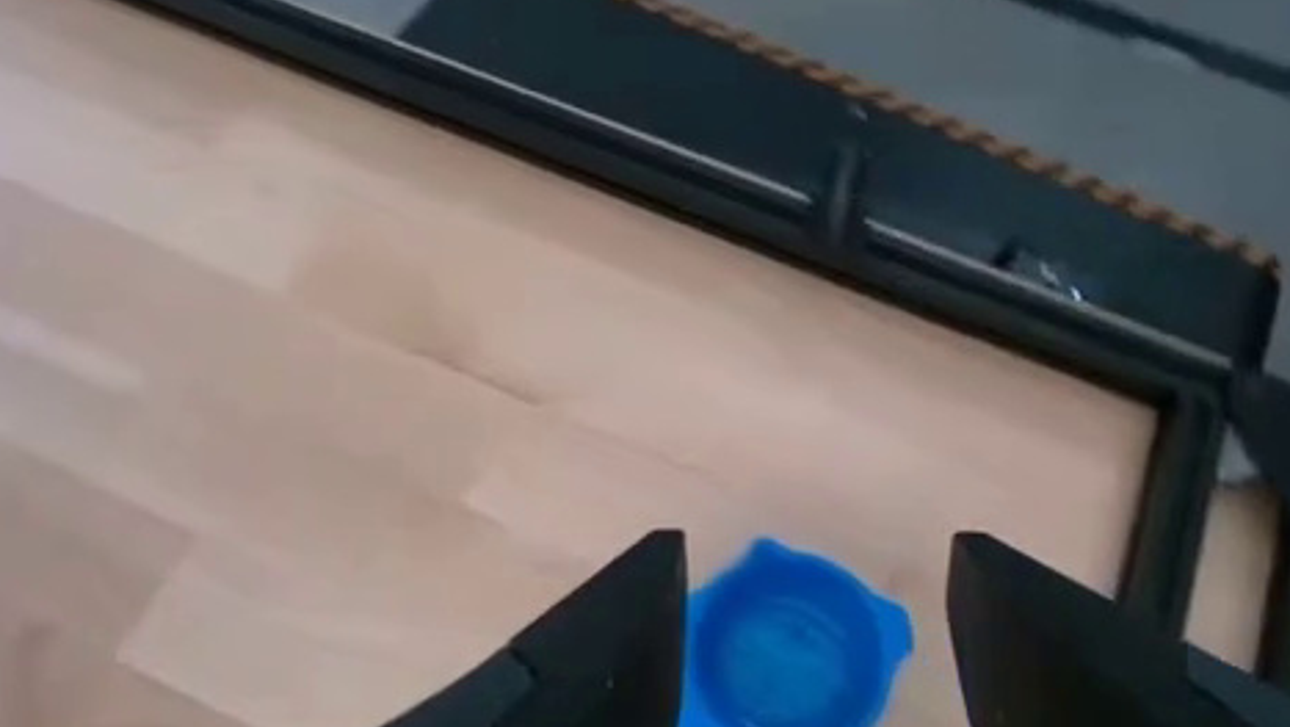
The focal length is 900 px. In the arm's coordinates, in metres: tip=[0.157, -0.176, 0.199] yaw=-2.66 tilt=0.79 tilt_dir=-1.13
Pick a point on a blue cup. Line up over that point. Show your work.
Blue cup: at (791, 648)
Going straight down, the gripper lands at: (752, 716)
Error right in the image ~ 0.013 m
Error up in the image ~ 0.021 m
Image right, in the arm's axes = (cos(yaw), sin(yaw)) = (cos(-2.66), sin(-2.66)) = (-0.886, -0.463)
Image up, in the arm's axes = (-sin(yaw), cos(yaw)) = (0.463, -0.886)
Move = error right * image right + error up * image up = 0.013 * (-0.886, -0.463) + 0.021 * (0.463, -0.886) = (-0.002, -0.025) m
Goal = tip + move = (0.157, -0.176) + (-0.002, -0.025) = (0.155, -0.201) m
Length of the move = sqrt((-0.002)**2 + (-0.025)**2) = 0.025 m
Lined up to begin with (within 0.02 m)? 0.025 >= 0.02, so no
